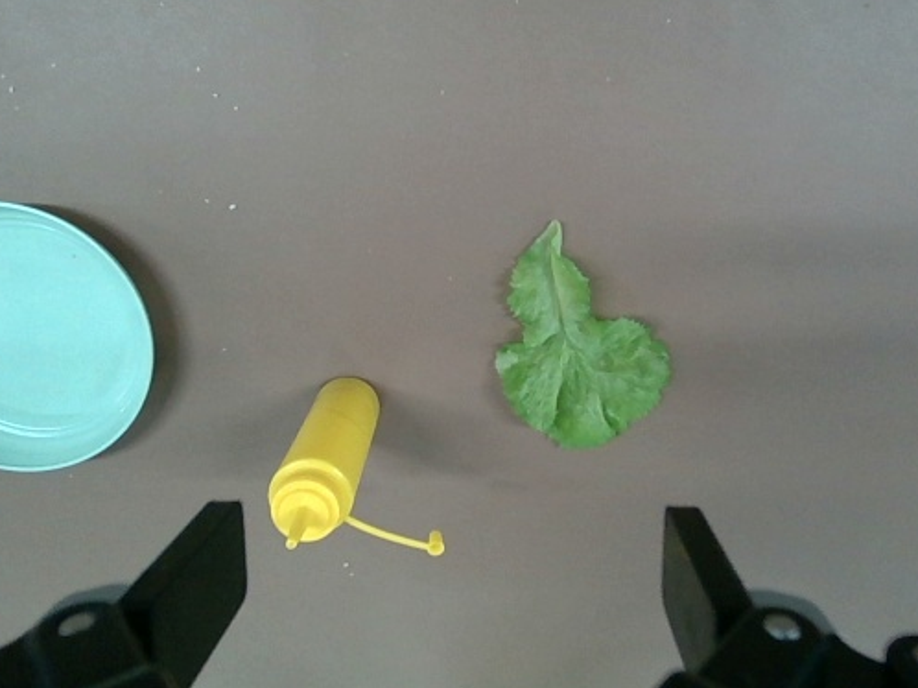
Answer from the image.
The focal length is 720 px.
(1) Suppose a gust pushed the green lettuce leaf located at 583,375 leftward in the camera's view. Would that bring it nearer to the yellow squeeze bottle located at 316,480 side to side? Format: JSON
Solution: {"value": "yes"}
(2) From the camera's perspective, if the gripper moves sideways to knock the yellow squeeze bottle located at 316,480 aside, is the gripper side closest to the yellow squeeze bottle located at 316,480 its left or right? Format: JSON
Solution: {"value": "left"}
